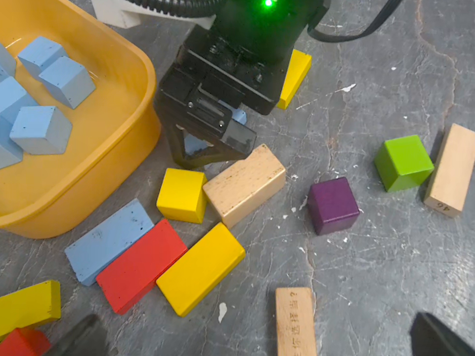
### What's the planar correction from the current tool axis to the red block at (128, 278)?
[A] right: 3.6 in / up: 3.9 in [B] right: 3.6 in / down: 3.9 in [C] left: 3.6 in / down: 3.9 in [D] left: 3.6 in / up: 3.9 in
C

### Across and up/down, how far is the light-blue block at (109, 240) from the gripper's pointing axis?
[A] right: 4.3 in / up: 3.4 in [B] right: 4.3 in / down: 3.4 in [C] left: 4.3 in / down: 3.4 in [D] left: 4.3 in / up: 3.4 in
C

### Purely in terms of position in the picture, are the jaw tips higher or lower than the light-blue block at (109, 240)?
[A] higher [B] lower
B

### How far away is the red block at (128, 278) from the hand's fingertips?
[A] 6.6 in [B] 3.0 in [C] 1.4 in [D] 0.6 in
A

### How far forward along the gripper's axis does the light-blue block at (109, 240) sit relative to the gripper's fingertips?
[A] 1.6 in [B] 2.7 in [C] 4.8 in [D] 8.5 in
C

